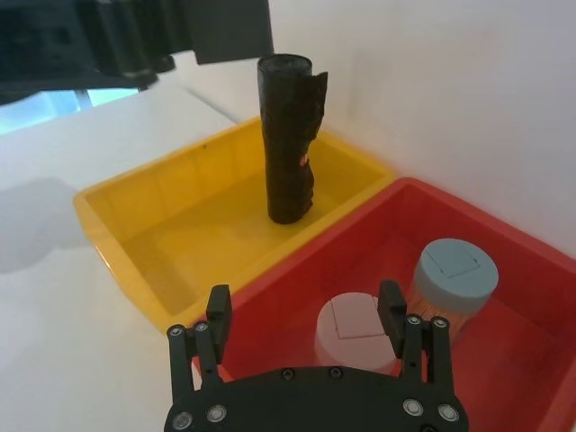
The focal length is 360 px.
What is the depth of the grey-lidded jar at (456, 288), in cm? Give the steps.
Real span ≈ 4.7 cm
Edge pixels: (418, 263), (482, 305)
Apparent span = √((482 − 418)² + (305 − 263)²) = 77 px
Depth = focal length × real span ÷ apparent span = 360 × 4.7 ÷ 77 = 22.0 cm
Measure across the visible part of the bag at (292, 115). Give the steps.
Real span ≈ 16.1 cm
Edge pixels: (292, 54), (292, 223)
Apparent span = 223 − 54 = 169 px
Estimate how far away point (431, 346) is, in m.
0.139
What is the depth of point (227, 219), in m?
0.381
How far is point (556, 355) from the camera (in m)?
0.255
